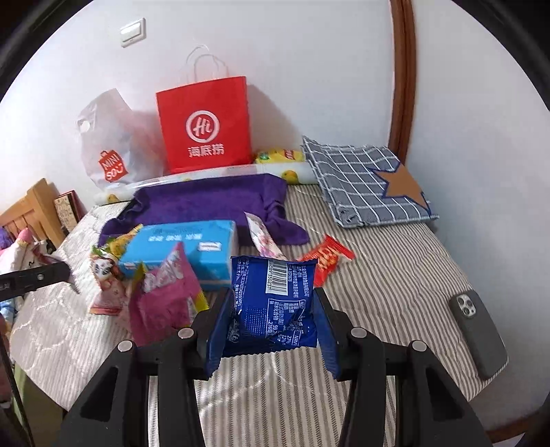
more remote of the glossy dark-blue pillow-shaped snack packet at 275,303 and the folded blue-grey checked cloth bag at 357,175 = The folded blue-grey checked cloth bag
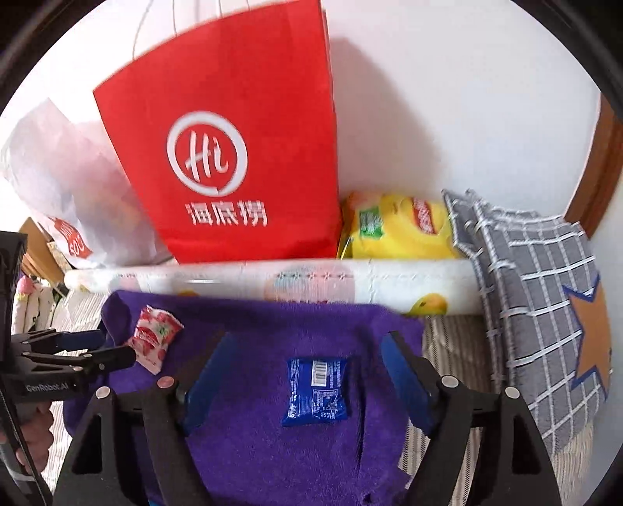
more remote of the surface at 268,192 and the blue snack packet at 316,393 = The surface at 268,192
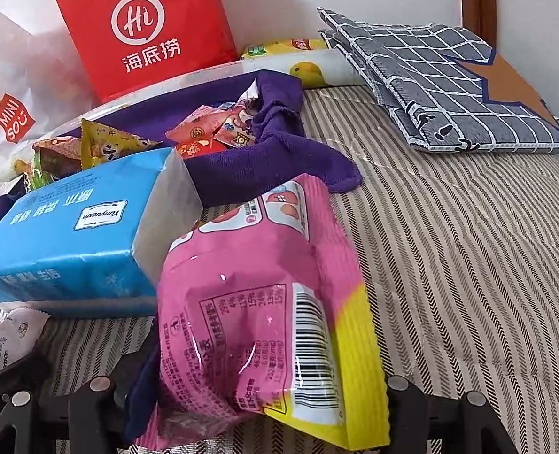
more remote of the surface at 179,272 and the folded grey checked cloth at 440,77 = The folded grey checked cloth at 440,77
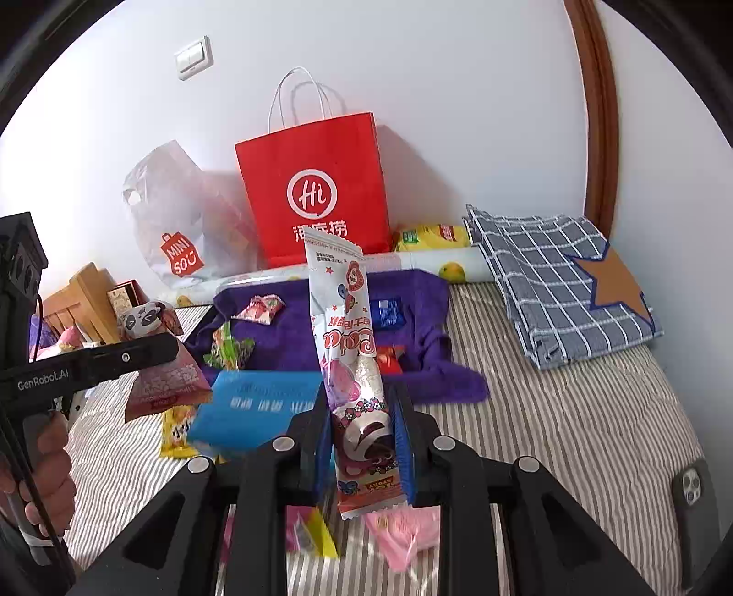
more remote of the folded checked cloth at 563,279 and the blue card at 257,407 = The folded checked cloth
